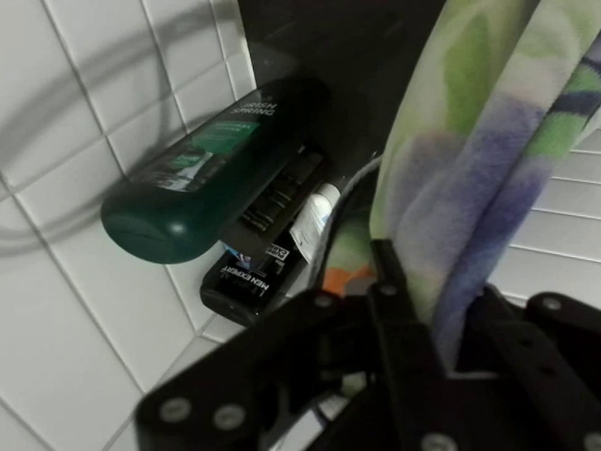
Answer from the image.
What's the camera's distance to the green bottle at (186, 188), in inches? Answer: 11.7
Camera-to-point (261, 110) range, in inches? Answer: 15.2
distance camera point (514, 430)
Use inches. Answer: 3.2
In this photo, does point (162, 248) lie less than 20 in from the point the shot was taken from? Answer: Yes.
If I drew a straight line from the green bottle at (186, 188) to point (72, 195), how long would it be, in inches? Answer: 3.0
